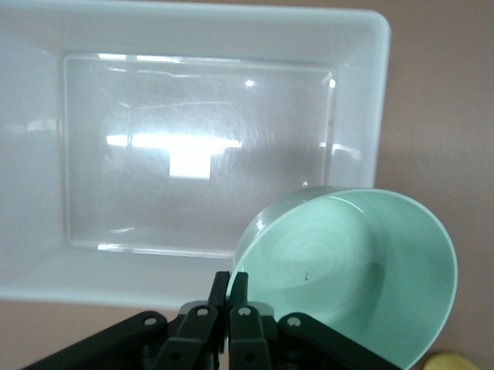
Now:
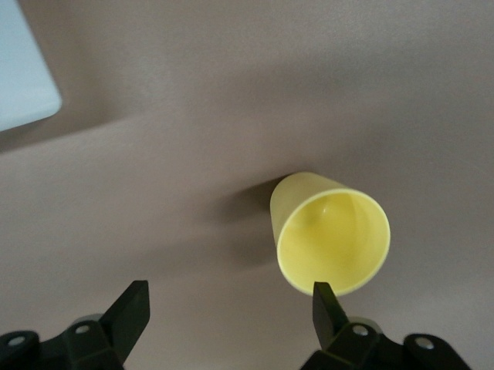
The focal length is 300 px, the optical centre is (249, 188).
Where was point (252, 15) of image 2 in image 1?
[461, 249]
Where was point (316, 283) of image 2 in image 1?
on the gripper
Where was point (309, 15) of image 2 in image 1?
out of view
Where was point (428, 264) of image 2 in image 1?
out of view
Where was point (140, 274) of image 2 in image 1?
out of view
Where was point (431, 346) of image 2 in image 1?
on the gripper
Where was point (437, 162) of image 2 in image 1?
out of view
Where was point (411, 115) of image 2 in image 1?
out of view
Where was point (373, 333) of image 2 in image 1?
on the gripper
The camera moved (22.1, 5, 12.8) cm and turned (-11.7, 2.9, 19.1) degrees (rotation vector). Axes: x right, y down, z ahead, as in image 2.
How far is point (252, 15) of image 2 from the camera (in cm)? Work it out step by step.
Same point in image 1: (461, 249)
Lens distortion: small
Without the rotation = (461, 249) rotated by (11.7, -2.9, -19.1) degrees = (438, 119)
Shift in x = 438 − 252 = 186 px
Pixels from centre = 438 − 249 = 189 px
Depth = (focal length × move right − pixels from centre × move ahead) ÷ shift = (300 × 22.1 − 189 × 12.8) ÷ 186 = (6630 − 2419.2) ÷ 186 = 4210.8 ÷ 186 = 22.6 cm
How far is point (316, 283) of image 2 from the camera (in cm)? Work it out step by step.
Same point in image 1: it moves with the camera, so can't triangulate
Estimated depth ≈ 14.7 cm
